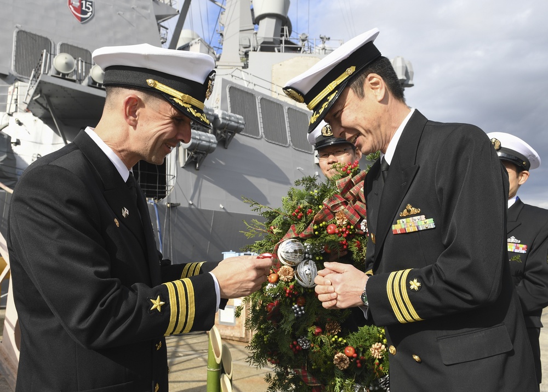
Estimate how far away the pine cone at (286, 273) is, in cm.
199.1
